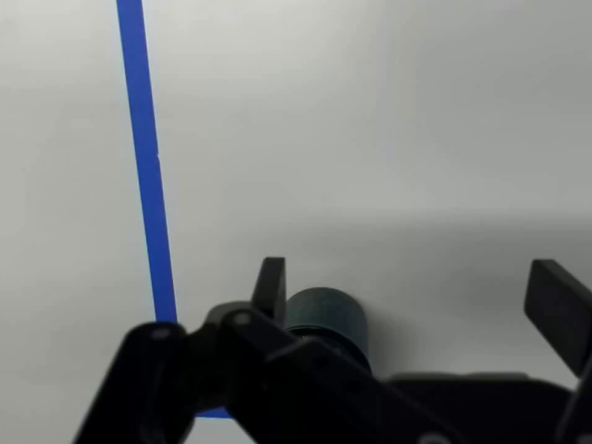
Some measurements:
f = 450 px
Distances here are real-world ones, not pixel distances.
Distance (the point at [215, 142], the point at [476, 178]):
25 centimetres.
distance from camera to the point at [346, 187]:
43 centimetres.
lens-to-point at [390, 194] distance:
42 centimetres.
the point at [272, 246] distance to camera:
45 centimetres.
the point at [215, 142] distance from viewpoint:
43 centimetres.
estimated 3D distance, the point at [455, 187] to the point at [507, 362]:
20 centimetres.
